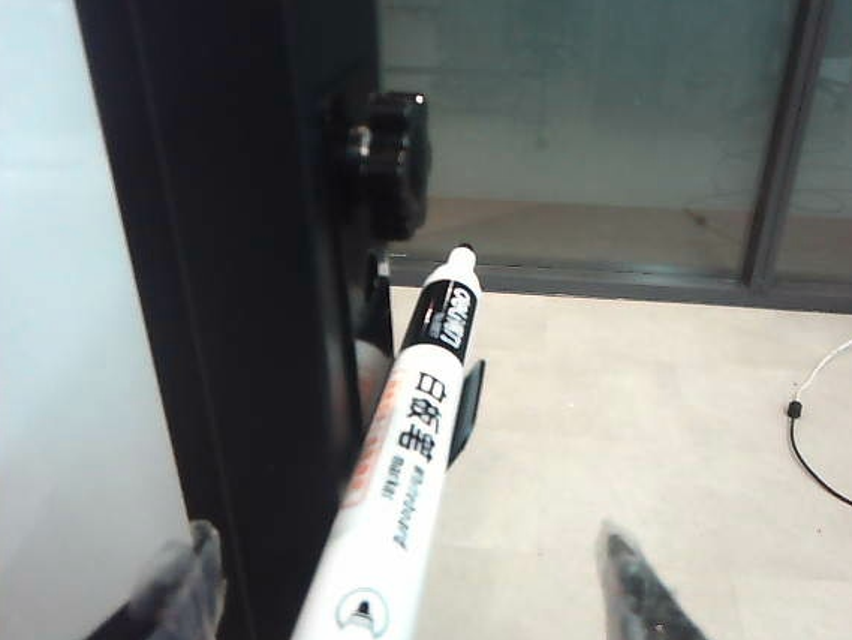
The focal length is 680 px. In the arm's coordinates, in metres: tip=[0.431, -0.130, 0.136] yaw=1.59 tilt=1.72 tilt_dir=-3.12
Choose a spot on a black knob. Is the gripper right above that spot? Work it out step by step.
Black knob: pixel (390, 162)
Going straight down, the gripper lands at: (410, 547)
Gap right in the image ≈ -0.004 m
Gap up in the image ≈ 0.016 m
Image right, in the arm's axes = (cos(yaw), sin(yaw)) = (cos(1.59), sin(1.59)) = (-0.019, 1.000)
Image up, in the arm's axes = (-sin(yaw), cos(yaw)) = (-1.000, -0.019)
Move = gap right · image right + gap up · image up = -0.004 · (-0.019, 1.000) + 0.016 · (-1.000, -0.019) = (-0.016, -0.004) m
Target = tip + move = (0.431, -0.130) + (-0.016, -0.004) = (0.415, -0.134) m
Length of the move = √((-0.016)² + (-0.004)²) = 0.016 m
Lined up (within 0.02 m)? 0.016 < 0.02, so yes
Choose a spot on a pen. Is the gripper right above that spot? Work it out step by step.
Pen: pixel (405, 466)
Going straight down, the gripper lands at: (410, 547)
Gap right in the image ≈ -0.002 m
Gap up in the image ≈ 0.012 m
Image right, in the arm's axes = (cos(yaw), sin(yaw)) = (cos(1.59), sin(1.59)) = (-0.019, 1.000)
Image up, in the arm's axes = (-sin(yaw), cos(yaw)) = (-1.000, -0.019)
Move = gap right · image right + gap up · image up = -0.002 · (-0.019, 1.000) + 0.012 · (-1.000, -0.019) = (-0.012, -0.002) m
Target = tip + move = (0.431, -0.130) + (-0.012, -0.002) = (0.419, -0.132) m
Length of the move = √((-0.012)² + (-0.002)²) = 0.012 m
Lined up (within 0.02 m)? 0.012 < 0.02, so yes
